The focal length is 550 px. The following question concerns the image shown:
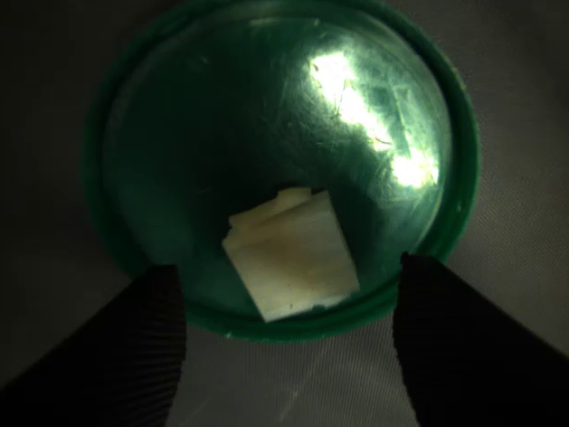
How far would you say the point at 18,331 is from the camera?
0.538 feet

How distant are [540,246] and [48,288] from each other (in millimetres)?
141

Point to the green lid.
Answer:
(133, 106)

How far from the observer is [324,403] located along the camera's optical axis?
17.5cm

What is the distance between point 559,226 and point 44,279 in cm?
14.6

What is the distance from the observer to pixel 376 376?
0.564ft

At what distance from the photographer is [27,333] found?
0.164 meters

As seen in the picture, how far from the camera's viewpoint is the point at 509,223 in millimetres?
156

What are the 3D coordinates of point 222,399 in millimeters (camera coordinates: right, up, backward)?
(-20, -59, -174)

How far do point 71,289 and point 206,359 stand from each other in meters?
0.045

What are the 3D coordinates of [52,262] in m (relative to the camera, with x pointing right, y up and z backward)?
(-0.064, -0.014, -0.153)

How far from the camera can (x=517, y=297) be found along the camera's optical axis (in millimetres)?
165

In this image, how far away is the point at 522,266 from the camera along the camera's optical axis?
6.36 inches

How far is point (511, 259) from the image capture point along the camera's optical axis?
16.0 centimetres
